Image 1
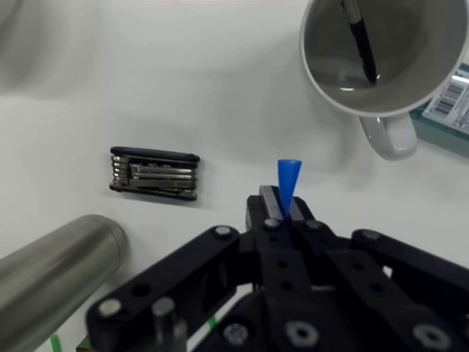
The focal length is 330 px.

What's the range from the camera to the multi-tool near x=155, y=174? 30.8cm
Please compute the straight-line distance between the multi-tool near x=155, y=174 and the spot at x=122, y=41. 13.5cm
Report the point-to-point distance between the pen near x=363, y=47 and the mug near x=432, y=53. 4.2cm
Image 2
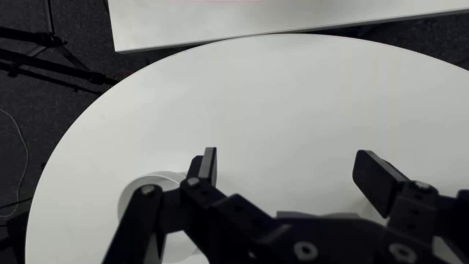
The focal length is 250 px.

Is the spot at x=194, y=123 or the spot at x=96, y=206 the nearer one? The spot at x=194, y=123
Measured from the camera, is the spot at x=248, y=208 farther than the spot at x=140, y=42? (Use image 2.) No
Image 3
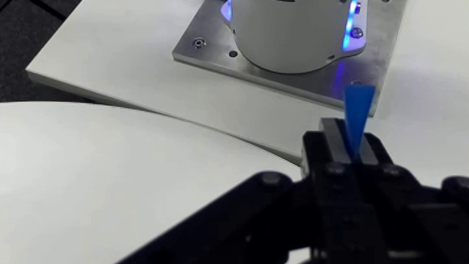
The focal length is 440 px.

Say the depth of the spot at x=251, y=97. 51.7cm
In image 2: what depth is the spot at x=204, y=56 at 41.9cm
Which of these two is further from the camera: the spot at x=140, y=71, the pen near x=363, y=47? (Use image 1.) The spot at x=140, y=71
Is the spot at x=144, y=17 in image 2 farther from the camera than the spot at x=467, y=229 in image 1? Yes
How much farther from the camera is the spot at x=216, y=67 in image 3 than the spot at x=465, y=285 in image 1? 43.2cm
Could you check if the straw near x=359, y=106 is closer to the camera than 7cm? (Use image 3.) No
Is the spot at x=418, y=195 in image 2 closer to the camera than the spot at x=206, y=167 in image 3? Yes
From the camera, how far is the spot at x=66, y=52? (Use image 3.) 57.3cm
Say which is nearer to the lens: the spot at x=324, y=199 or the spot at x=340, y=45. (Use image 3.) The spot at x=324, y=199
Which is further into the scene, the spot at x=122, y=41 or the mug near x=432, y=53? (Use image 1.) The spot at x=122, y=41
